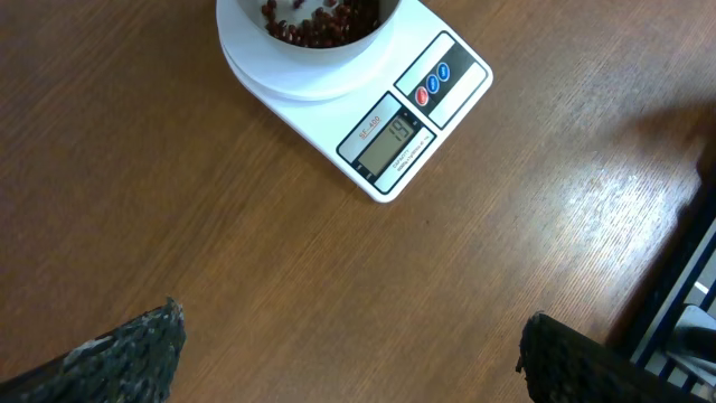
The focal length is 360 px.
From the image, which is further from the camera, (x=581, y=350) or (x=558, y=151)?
(x=558, y=151)

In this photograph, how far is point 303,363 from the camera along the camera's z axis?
11.47 inches

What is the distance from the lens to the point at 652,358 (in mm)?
290

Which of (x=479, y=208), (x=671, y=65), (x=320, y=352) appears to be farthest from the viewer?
(x=671, y=65)

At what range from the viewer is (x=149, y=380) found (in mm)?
81

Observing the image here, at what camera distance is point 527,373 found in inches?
3.89

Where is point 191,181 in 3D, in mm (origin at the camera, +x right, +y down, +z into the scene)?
(-140, -17, 303)

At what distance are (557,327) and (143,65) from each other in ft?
1.179

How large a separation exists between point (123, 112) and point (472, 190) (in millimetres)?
307

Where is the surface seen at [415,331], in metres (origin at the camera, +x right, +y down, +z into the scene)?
(0.047, 0.107, 0.299)

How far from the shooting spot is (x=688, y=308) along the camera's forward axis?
0.962 ft

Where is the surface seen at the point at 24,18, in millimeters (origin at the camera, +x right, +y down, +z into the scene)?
(-290, -159, 313)

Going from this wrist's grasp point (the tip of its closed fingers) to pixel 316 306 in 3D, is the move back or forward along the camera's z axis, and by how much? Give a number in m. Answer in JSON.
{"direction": "forward", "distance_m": 0.202}

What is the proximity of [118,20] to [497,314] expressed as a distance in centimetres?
41.6

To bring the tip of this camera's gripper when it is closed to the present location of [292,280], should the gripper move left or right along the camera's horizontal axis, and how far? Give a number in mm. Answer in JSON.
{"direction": "left", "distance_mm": 53}

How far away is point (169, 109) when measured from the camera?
31.0 centimetres

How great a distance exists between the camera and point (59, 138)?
0.302 m

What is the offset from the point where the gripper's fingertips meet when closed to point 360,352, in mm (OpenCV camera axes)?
(3, 88, 200)

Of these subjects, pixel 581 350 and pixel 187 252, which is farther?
pixel 187 252

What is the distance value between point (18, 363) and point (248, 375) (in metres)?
0.177

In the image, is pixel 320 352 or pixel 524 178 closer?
pixel 320 352

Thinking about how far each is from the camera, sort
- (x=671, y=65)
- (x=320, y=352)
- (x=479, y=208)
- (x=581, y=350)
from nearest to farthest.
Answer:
1. (x=581, y=350)
2. (x=320, y=352)
3. (x=479, y=208)
4. (x=671, y=65)

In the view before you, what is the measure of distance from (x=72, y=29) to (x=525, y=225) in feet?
1.413

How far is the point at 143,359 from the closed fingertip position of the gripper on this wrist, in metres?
0.049

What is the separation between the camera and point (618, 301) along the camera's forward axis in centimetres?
31.3

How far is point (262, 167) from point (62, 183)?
0.165 metres

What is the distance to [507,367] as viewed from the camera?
30.0 cm
